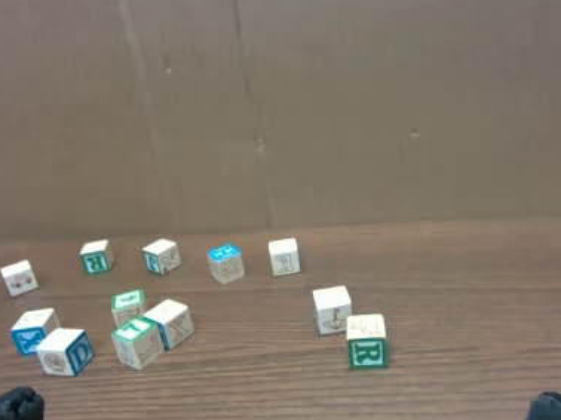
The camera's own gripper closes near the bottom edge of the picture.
Prompt: Distance the end effector must still advance to draw even with the teal-lettered cube seen at x=365, y=324, in cm?
Response: 25 centimetres

Prompt: Identify whether the blue-marked cube seen at x=39, y=322 is left or right of the gripper in the image.
Response: left

Prompt: Please say whether the teal-lettered cube seen at x=365, y=324 lies to the right of the robot's hand. Answer yes or no.
Response: yes

Prompt: How far forward of the tool tip is the blue-marked cube seen at x=39, y=322, along the tool axis, in cm?
Response: 31 centimetres

